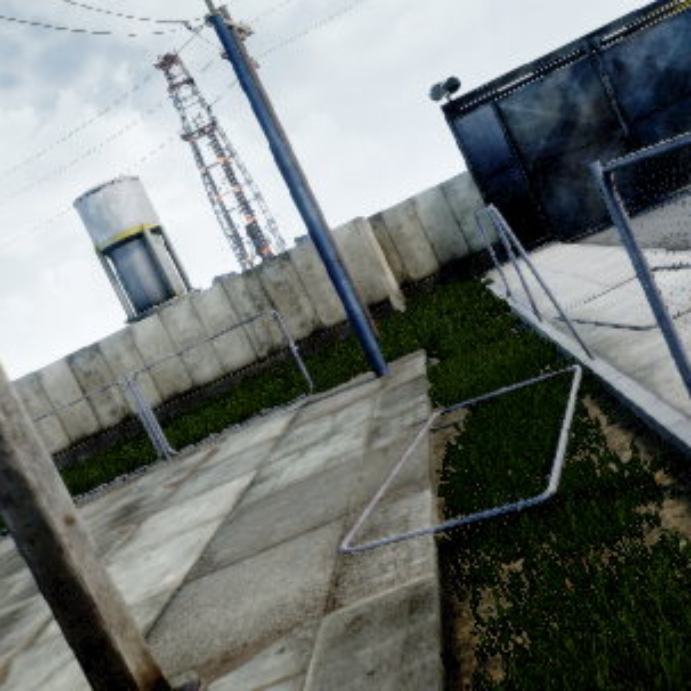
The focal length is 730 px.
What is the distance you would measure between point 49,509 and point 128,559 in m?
5.41

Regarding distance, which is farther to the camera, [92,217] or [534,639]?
[92,217]

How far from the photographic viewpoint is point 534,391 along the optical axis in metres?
8.96

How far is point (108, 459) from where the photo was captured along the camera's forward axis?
69.9 feet

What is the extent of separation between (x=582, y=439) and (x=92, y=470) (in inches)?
658

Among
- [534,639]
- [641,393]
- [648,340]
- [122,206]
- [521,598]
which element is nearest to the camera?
[534,639]

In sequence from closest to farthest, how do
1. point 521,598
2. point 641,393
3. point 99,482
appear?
point 521,598 → point 641,393 → point 99,482

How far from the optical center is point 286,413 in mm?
15776

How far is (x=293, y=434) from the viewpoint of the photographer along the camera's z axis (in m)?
13.1

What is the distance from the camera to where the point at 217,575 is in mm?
7562

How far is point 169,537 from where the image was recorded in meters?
10.0

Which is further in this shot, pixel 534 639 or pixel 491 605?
pixel 491 605

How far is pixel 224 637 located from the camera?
601 centimetres

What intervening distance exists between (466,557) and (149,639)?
309cm

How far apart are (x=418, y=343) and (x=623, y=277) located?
463 centimetres

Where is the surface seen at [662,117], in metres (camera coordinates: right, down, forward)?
(11.23, -8.08, 25.34)

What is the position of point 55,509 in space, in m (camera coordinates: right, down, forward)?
(-1.92, 1.09, 4.92)

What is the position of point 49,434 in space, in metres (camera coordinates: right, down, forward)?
(-10.32, 3.08, 25.82)

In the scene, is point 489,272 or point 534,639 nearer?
point 534,639

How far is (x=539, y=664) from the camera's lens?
385cm

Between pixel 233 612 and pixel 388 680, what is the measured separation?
8.07ft

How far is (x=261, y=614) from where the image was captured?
6105 millimetres

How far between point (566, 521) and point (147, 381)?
2168cm
